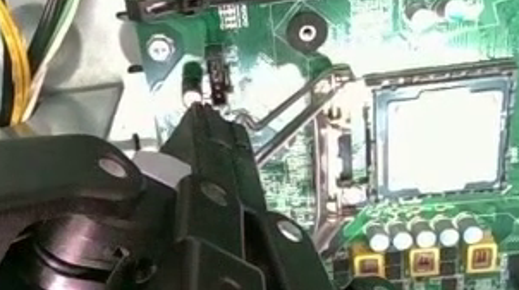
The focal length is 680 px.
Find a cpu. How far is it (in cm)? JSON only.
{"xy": [442, 138], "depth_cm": 20.6}
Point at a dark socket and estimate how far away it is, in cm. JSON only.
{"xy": [366, 167], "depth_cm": 21.7}
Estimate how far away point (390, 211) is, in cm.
22.4
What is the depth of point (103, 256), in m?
0.11
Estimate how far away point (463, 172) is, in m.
0.21
